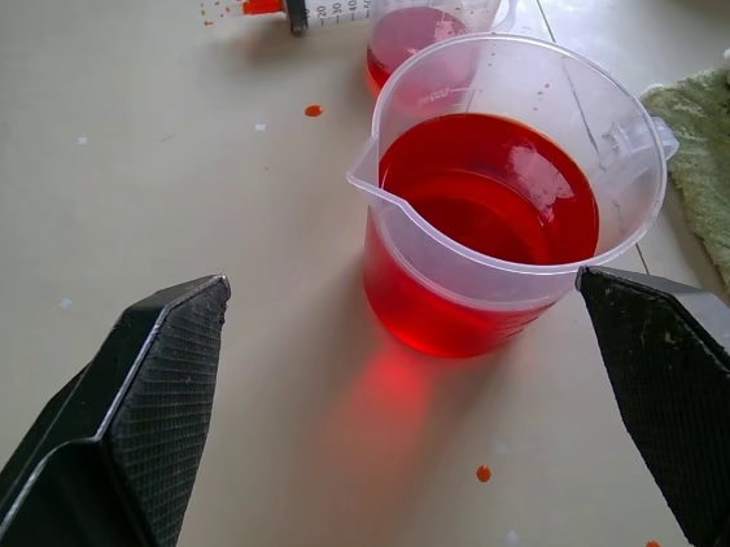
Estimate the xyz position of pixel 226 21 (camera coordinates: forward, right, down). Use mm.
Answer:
(323, -91, -165)

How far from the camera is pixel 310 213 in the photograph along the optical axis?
0.877 ft

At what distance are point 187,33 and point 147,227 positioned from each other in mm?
144

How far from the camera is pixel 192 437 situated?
3.10 inches

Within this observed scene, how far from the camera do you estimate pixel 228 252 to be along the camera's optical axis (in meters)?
0.255

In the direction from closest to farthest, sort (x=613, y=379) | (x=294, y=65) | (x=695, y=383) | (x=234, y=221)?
1. (x=695, y=383)
2. (x=613, y=379)
3. (x=234, y=221)
4. (x=294, y=65)

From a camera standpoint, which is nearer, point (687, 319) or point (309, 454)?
point (687, 319)

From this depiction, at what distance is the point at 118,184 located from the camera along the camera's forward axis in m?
0.266

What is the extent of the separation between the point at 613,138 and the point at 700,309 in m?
0.136

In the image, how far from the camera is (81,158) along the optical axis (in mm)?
272

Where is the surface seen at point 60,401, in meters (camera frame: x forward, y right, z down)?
(0.061, -0.038, 0.016)

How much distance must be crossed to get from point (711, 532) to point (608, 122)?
0.159 meters

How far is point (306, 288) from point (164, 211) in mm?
88

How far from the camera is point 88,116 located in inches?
11.19

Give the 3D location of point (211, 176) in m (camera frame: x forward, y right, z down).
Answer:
(0.273, -0.084, -0.053)

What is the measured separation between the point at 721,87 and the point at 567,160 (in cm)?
16.5

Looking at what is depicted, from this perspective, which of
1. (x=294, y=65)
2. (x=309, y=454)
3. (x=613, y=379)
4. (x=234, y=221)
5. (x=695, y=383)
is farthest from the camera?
(x=294, y=65)

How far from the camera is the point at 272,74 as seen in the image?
0.306m

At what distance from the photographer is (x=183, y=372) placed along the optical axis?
3.02 inches

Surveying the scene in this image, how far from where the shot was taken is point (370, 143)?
6.02 inches

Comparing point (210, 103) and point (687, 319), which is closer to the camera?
point (687, 319)

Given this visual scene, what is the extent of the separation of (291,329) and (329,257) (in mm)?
43

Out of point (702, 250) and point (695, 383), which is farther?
point (702, 250)
